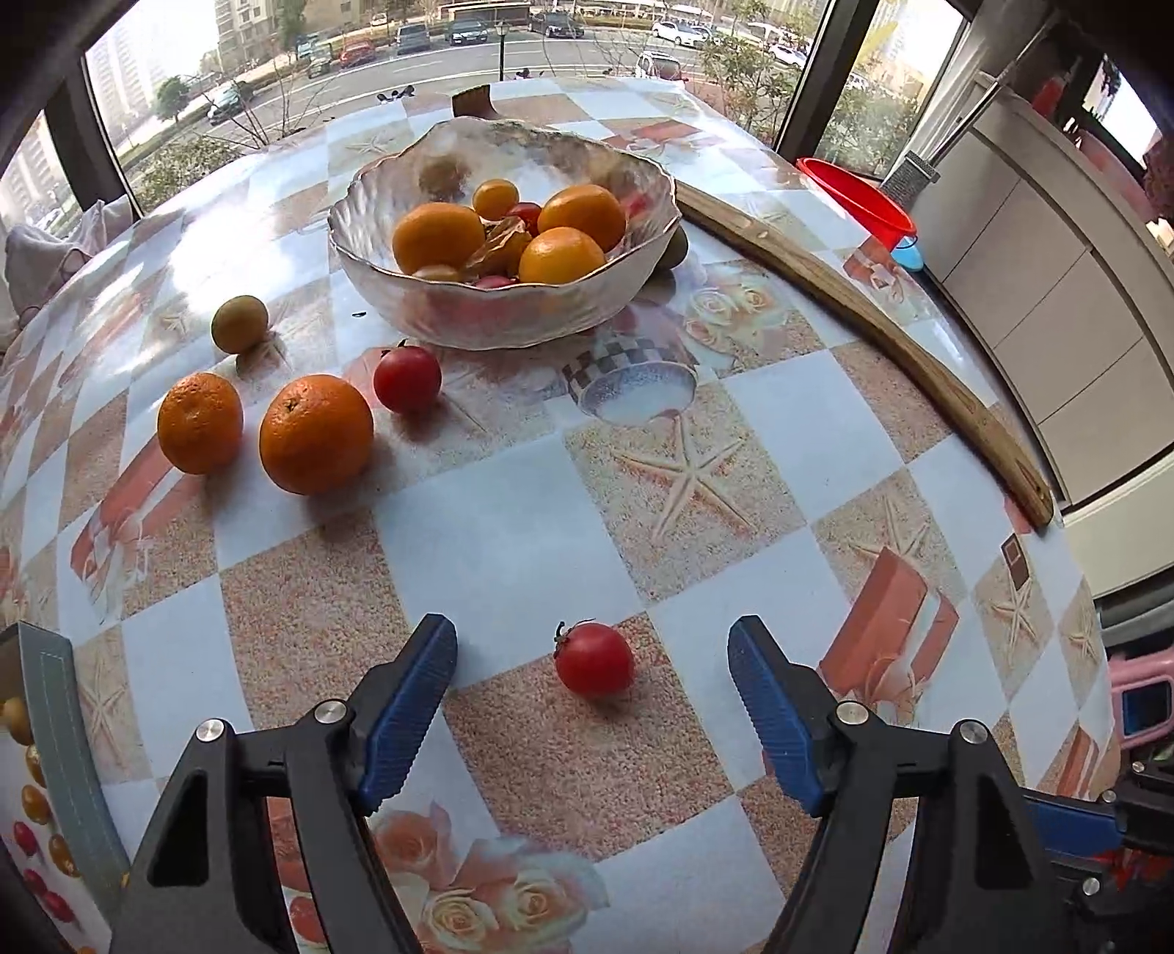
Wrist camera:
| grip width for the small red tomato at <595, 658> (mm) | 20 |
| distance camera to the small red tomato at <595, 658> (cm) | 10.8 |
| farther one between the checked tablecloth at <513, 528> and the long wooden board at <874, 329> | long wooden board |
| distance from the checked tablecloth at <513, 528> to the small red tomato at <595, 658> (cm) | 4.8 |
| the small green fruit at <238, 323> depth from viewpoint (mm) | 136 |
